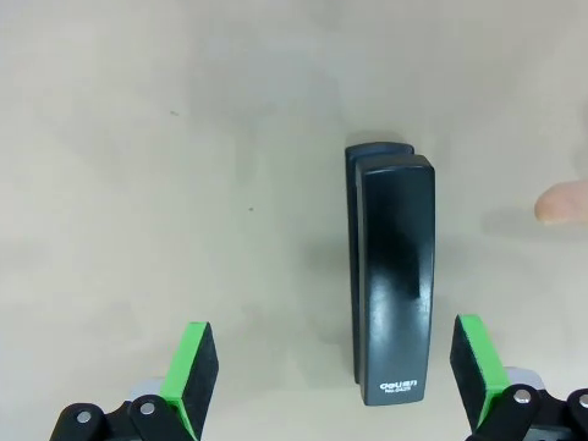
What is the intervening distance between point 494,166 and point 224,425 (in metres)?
0.199

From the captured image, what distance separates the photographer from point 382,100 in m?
0.201

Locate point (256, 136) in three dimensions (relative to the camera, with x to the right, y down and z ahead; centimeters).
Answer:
(-1.8, -4.0, 20.6)

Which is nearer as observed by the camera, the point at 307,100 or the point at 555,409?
the point at 555,409

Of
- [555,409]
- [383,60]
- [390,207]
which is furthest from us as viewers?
[383,60]

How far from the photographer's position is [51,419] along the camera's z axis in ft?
0.774

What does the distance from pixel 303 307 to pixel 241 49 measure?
0.129 m

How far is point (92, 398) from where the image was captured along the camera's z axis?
0.231 metres

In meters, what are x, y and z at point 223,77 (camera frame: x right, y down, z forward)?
(-0.035, -0.068, 0.203)

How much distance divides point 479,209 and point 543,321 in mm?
76

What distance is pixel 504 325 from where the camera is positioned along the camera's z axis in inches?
8.35

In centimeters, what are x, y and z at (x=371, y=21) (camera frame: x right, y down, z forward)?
(3.6, -9.5, 19.6)

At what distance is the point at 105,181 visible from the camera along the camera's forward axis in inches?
8.39

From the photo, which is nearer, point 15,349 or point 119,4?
point 119,4

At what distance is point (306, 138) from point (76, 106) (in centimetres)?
12.2

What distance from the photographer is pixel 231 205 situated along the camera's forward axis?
0.693ft

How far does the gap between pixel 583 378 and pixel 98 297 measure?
0.283 meters

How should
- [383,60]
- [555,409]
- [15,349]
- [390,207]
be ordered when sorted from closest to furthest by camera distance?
[555,409]
[390,207]
[383,60]
[15,349]

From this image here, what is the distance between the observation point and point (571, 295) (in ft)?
0.682

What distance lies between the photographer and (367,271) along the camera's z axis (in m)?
0.163

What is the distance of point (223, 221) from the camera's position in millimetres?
212

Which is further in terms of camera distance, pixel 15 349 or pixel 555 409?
pixel 15 349

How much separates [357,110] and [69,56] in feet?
0.509
